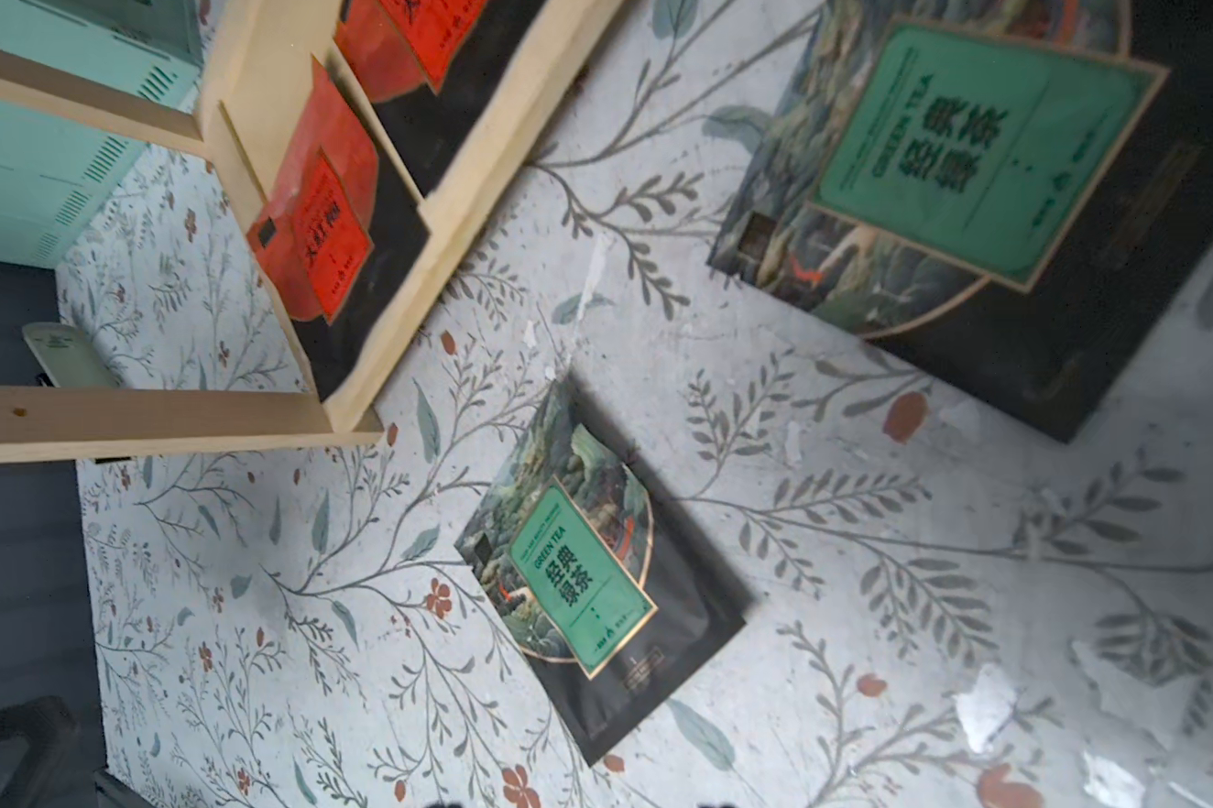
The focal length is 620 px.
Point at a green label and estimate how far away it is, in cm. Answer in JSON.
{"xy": [589, 595], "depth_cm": 19.2}
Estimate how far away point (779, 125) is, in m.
0.150
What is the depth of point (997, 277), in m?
0.123
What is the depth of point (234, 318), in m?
0.337
